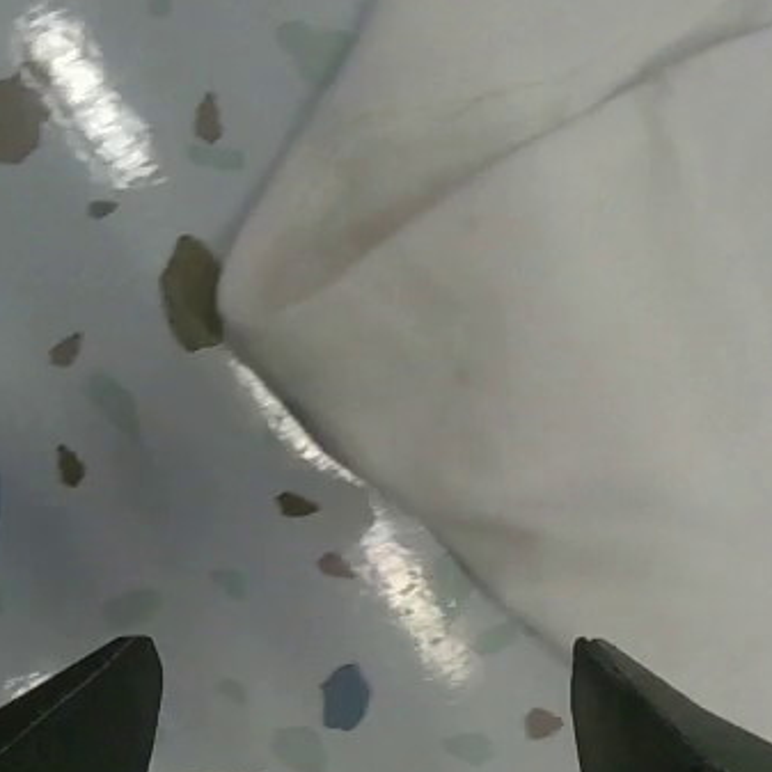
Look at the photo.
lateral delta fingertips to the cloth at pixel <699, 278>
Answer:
7 centimetres to the right
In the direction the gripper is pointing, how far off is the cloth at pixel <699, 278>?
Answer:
Around 9 centimetres
